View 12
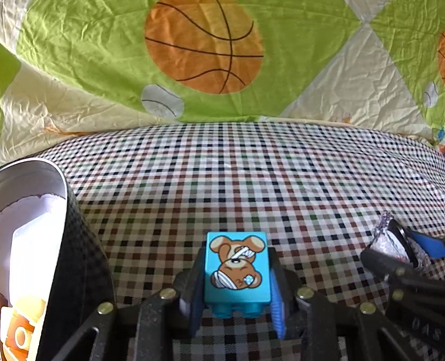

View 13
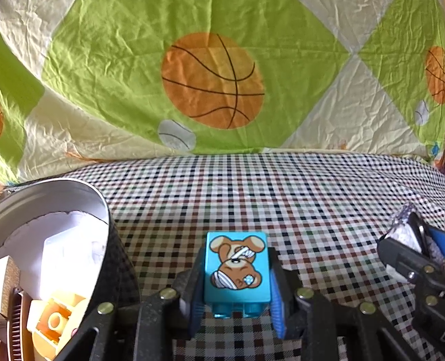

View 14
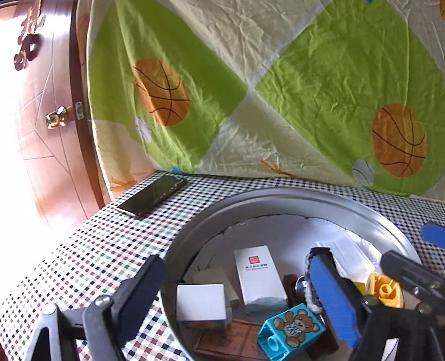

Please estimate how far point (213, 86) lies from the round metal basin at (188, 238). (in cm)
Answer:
31
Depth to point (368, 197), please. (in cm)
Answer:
36
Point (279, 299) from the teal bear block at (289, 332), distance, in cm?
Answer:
6
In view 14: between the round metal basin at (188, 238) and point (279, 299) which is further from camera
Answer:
round metal basin at (188, 238)
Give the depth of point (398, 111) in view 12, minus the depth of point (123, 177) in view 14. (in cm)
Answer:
-26
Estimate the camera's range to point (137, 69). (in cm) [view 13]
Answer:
26
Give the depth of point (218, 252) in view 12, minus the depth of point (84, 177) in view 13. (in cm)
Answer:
-22
